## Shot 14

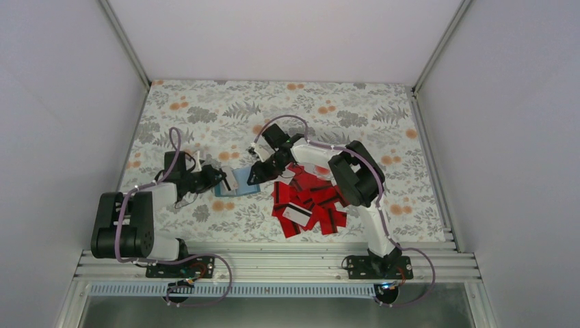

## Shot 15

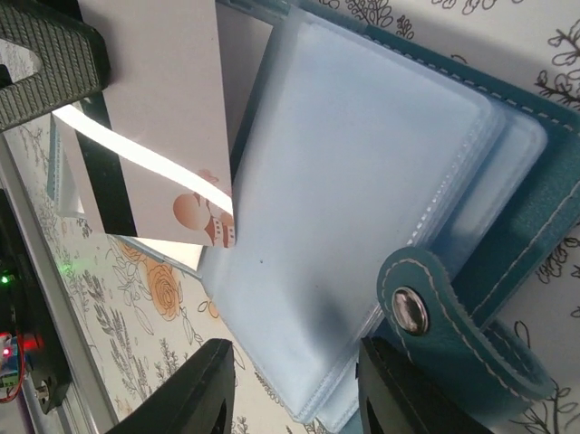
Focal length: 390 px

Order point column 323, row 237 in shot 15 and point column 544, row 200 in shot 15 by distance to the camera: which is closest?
point column 544, row 200 in shot 15

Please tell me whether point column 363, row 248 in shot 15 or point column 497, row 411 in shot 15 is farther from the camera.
point column 363, row 248 in shot 15

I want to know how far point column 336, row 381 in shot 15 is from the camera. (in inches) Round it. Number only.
4

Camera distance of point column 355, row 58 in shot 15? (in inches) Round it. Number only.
3

